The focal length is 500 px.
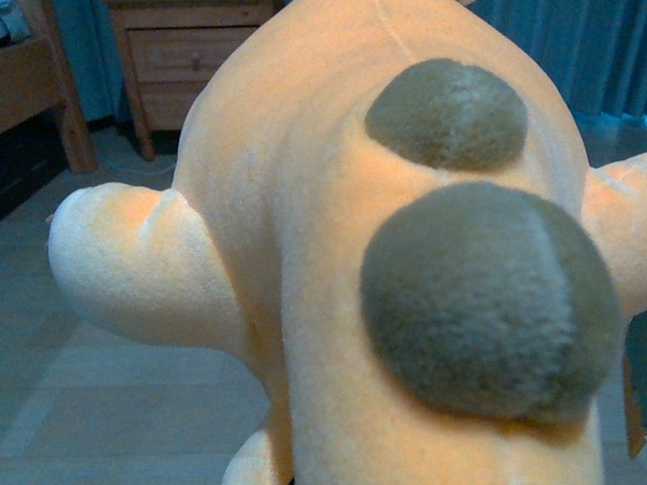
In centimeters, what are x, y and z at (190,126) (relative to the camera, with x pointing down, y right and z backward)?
(-3.0, -3.4, -12.9)

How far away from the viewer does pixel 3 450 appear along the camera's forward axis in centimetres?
73.4

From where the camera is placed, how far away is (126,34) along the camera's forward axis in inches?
57.53

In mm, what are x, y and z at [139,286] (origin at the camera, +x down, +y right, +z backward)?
(10, -43, -118)

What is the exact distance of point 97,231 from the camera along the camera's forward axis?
120 millimetres

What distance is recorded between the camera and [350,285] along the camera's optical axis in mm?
54

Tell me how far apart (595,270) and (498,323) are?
11 mm

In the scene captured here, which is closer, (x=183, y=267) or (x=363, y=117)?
(x=363, y=117)

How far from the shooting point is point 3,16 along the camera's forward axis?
133.8cm

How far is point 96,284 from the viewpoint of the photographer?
119 mm

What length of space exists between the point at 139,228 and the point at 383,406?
90 millimetres

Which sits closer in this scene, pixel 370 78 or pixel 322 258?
pixel 322 258

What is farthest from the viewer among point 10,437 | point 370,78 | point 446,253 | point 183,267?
point 10,437

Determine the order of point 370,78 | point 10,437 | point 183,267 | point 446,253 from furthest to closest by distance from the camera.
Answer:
point 10,437 → point 183,267 → point 370,78 → point 446,253

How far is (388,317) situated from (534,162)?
31mm

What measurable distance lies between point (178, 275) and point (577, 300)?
0.305ft

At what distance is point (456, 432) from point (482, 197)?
0.024m

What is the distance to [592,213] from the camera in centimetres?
12.0

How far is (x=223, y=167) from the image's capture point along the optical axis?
113 mm

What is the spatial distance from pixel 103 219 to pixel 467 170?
0.095 m

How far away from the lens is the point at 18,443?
74.3 cm

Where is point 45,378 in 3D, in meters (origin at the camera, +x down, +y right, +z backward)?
(0.230, -0.469, -0.850)

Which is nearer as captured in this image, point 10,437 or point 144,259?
point 144,259
